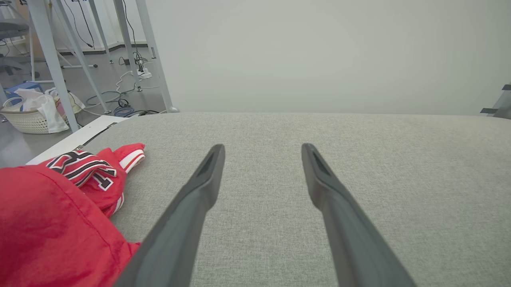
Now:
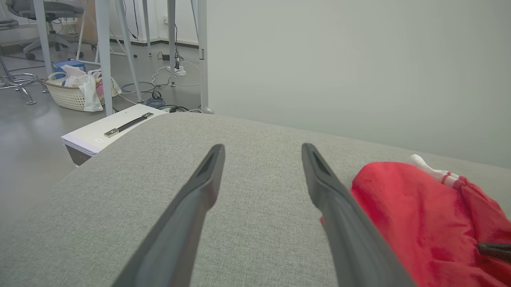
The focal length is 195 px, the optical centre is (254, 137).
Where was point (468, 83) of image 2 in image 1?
[414, 40]
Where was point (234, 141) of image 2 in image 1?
[191, 135]
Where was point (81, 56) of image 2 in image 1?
[37, 76]
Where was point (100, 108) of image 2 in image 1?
[66, 127]
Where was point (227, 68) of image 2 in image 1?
[182, 63]
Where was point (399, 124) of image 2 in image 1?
[357, 90]
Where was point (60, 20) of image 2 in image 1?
[5, 41]
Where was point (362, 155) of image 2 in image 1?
[316, 126]
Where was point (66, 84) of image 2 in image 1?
[24, 109]
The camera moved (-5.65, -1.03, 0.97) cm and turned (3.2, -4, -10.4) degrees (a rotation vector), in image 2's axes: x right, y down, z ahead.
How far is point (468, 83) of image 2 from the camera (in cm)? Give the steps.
Match in image 1: (414, 40)
Lens distortion: too large to triangulate
Depth by eye ≈ 51.3 cm
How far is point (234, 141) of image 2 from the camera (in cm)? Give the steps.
Match in image 1: (191, 135)
Lens distortion: small
With the camera's turn undone = (191, 135) rotated by (-3.2, 4, 10.4) degrees = (206, 136)
Disparity in x = 206 - 234 = -28 px
Pixels from centre = 206 - 254 = -48 px
Depth = (focal length * move right - pixels from centre * move ahead) / disparity = (195 * (-5.65) - (-48) * 0.97) / (-28) = (-1101.75 - (-46.56)) / (-28) = -1055.19 / (-28) = 37.7 cm
